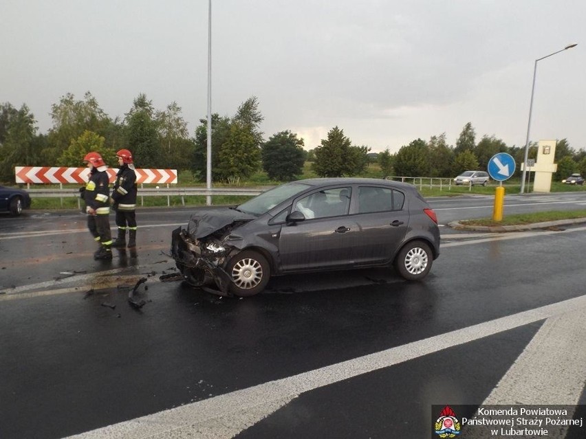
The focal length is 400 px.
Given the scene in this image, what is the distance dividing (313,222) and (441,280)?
242cm

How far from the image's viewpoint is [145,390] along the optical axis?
10.2ft

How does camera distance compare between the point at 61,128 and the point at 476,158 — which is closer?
the point at 61,128

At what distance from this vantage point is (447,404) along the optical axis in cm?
298

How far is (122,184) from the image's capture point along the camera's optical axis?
804 cm

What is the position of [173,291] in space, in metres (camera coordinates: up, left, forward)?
(-0.99, 1.63, 5.44)

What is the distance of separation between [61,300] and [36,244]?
4.20 meters

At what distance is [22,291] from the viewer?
5.32 metres

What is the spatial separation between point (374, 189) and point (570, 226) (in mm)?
10314

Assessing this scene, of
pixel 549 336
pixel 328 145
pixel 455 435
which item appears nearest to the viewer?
pixel 455 435

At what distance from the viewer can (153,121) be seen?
167 ft

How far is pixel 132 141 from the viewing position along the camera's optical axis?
1823 inches

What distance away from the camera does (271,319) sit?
4594mm

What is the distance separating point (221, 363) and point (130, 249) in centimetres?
516

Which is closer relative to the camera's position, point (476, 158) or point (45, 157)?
point (45, 157)

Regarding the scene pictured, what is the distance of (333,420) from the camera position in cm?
277

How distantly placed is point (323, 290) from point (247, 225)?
4.78ft

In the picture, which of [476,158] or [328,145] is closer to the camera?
[328,145]

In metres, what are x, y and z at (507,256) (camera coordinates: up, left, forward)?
(-0.77, -4.44, 8.25)

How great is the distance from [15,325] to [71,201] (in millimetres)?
14689

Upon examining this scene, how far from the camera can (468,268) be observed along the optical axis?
23.5 ft

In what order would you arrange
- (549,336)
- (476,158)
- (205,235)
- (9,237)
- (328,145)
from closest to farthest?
(549,336) < (205,235) < (9,237) < (328,145) < (476,158)

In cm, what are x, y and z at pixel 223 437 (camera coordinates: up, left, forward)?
(-142, 45, 258)
